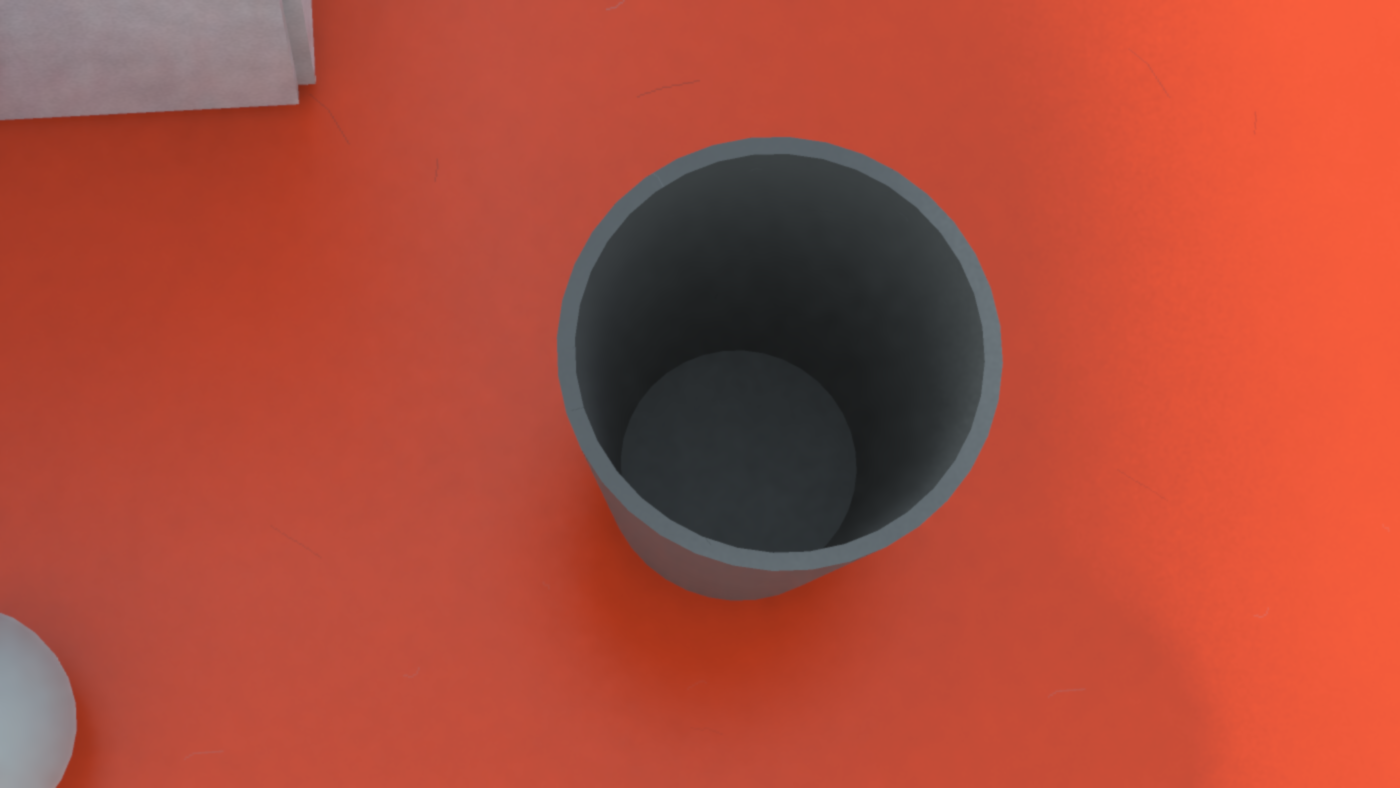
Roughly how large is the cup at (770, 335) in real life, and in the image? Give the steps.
Physical span ~ 7.3 cm
Endpoints: (688, 154), (870, 553)
Span in pixels = sqrt((870 - 688)**2 + (553 - 154)**2) = 439 px
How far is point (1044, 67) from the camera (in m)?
0.636
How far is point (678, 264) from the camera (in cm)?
56.2
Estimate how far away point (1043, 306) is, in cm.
62.4
